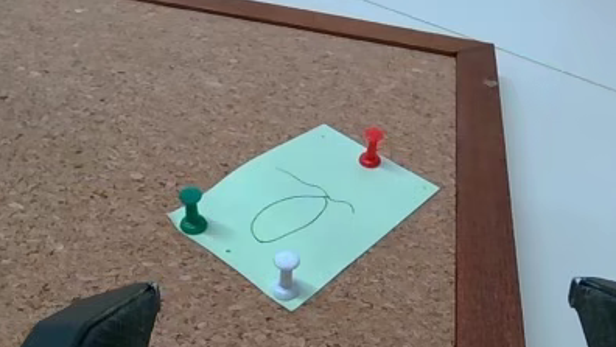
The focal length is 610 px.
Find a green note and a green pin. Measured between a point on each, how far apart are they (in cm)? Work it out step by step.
Green note: pixel (310, 213), depth ≈ 18.9 cm
Green pin: pixel (192, 209), depth ≈ 17.5 cm
Offset in the image plane ≈ 3.4 cm
Depth offset = 18.9 − 17.5 = 1.4 cm
Distance = √(offset in the image plane² + depth offset²) = √(3.4² + 1.4²) = 3.7 cm
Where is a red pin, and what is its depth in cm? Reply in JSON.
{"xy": [374, 148], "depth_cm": 20.9}
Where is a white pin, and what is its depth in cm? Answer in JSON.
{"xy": [285, 274], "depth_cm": 16.0}
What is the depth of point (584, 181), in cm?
23.8
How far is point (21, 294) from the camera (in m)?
0.154
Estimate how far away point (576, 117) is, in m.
0.275
